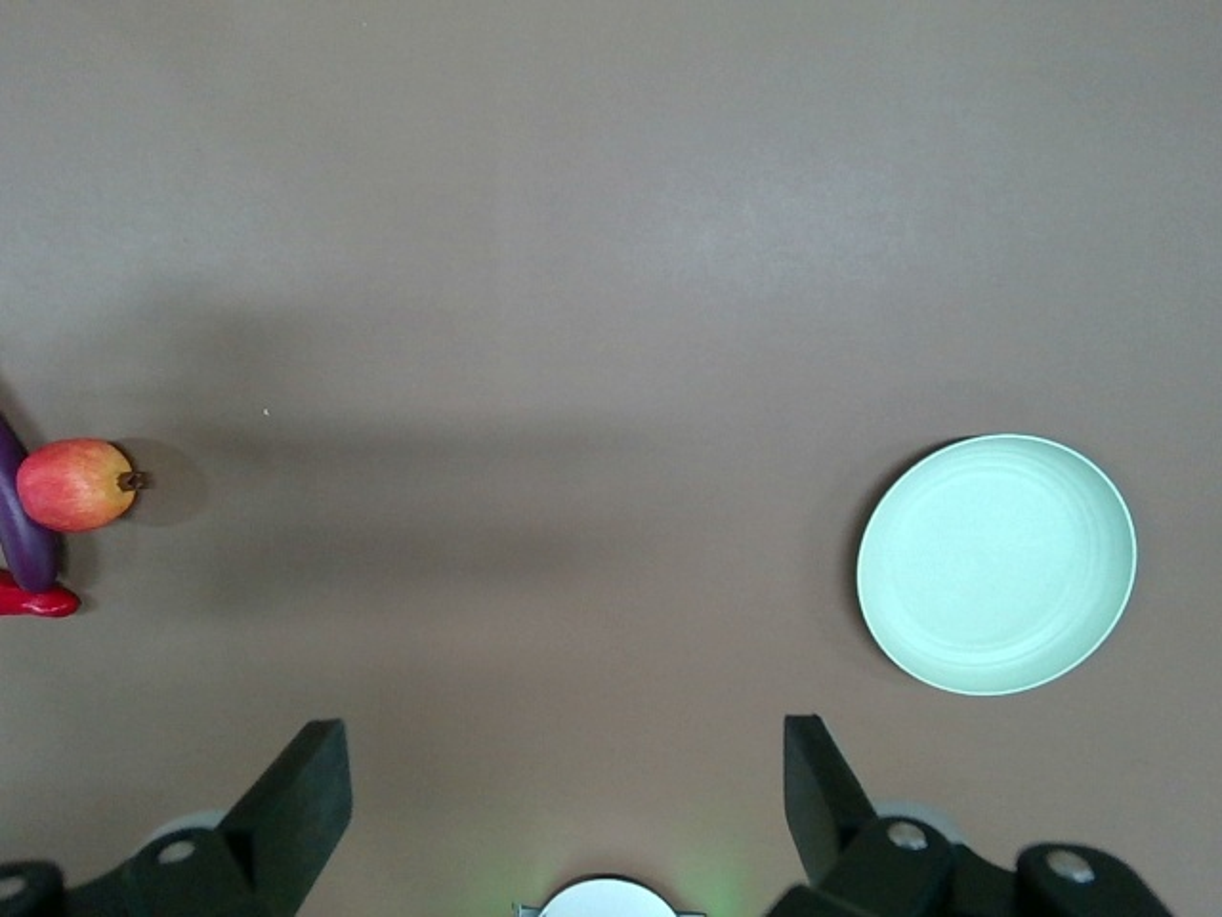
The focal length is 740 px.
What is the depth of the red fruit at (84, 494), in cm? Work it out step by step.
Actual span ≈ 7.6 cm
Opposite edges: (55, 444), (103, 527)
Span in pixels = sqrt((103 - 55)^2 + (527 - 444)^2) = 96 px
Depth = focal length * actual span / span in pixels = 740 * 7.6 / 96 = 58.6 cm
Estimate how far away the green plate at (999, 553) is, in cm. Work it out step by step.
Actual span ≈ 22.6 cm
Opposite edges: (858, 564), (1135, 564)
Span in pixels = 1135 - 858 = 277 px
Depth = focal length * actual span / span in pixels = 740 * 22.6 / 277 = 60.4 cm
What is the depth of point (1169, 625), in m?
0.63
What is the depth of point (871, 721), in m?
0.66
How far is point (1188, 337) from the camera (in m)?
0.58
